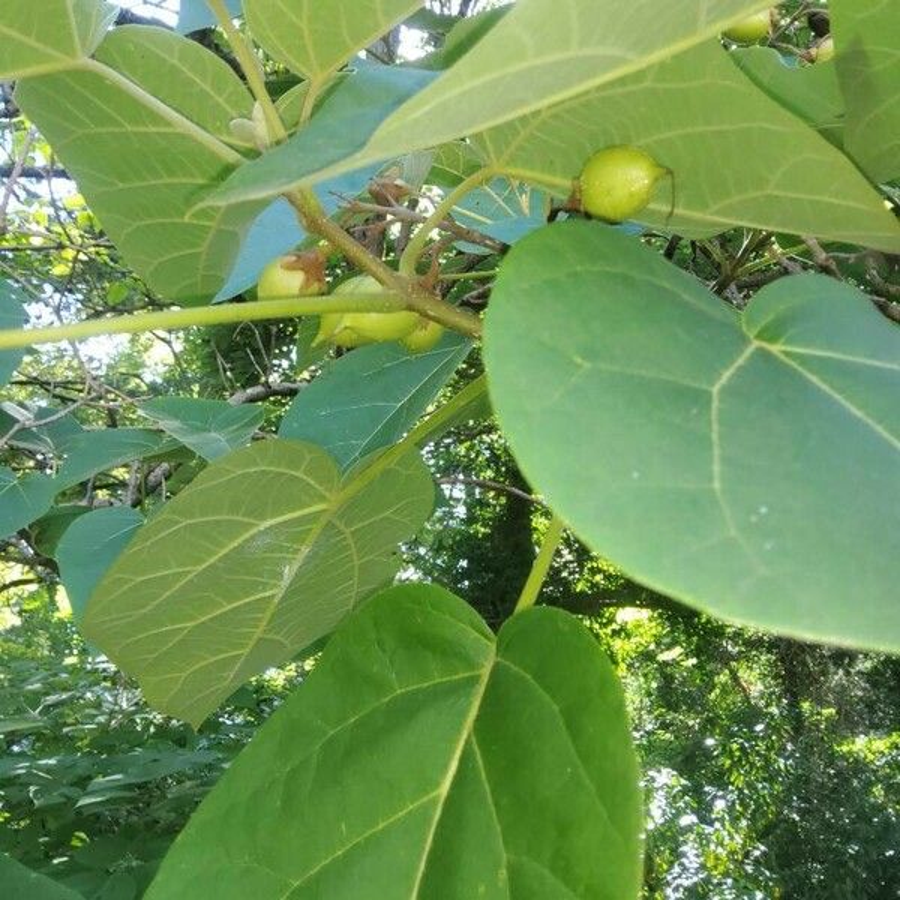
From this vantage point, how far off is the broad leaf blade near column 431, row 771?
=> 53.0 cm
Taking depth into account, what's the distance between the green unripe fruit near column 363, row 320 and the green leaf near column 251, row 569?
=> 15.3 cm
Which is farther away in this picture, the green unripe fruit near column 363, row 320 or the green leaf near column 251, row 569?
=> the green leaf
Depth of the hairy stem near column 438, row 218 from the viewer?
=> 50.8 cm
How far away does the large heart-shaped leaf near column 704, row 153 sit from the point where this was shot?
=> 51.3 cm
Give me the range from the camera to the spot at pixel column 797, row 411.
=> 39.5 cm
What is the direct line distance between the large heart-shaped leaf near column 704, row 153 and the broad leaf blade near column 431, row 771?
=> 21.4 cm
